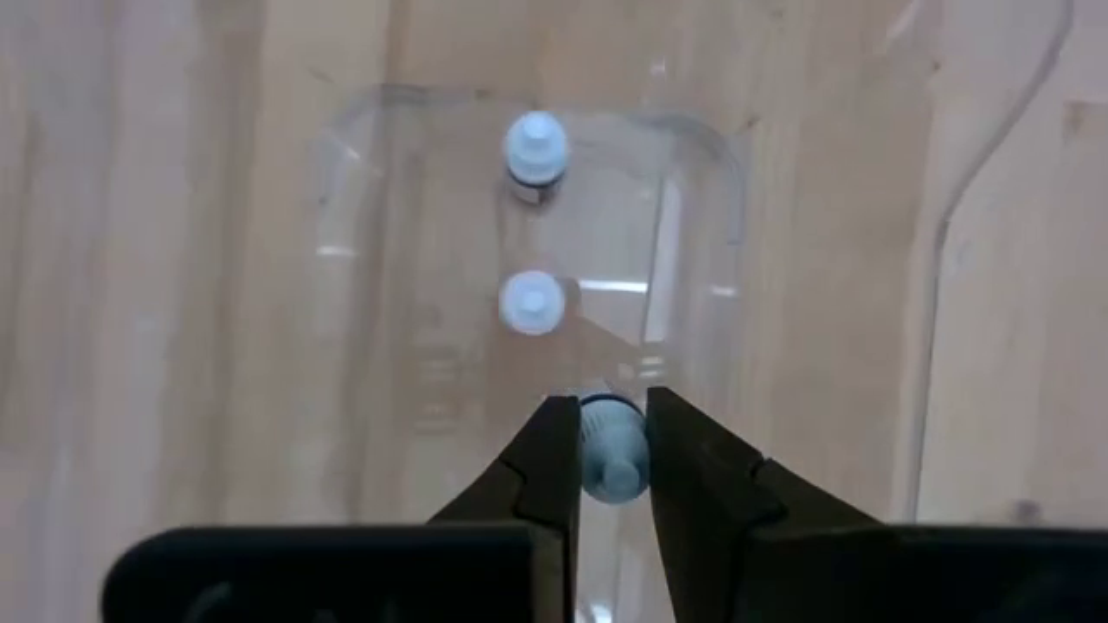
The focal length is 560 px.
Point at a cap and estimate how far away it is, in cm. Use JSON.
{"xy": [532, 296], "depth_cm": 14.9}
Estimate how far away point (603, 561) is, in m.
0.186
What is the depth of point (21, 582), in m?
0.178
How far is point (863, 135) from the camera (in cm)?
19.1
